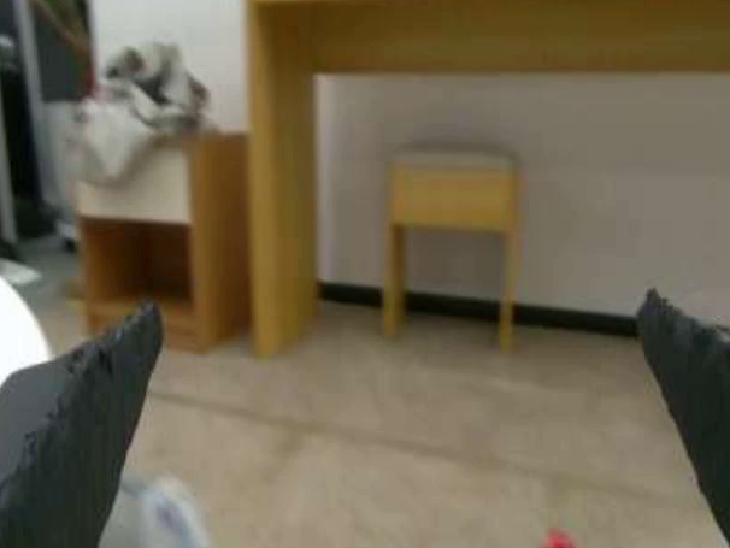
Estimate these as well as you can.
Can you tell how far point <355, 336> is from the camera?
About 68.5 in.
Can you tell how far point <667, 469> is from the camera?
About 44.5 in.
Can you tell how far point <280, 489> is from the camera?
About 42.0 in.
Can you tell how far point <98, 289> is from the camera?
About 68.0 in.
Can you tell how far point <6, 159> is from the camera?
About 93.6 in.
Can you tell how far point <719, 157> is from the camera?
About 63.8 in.
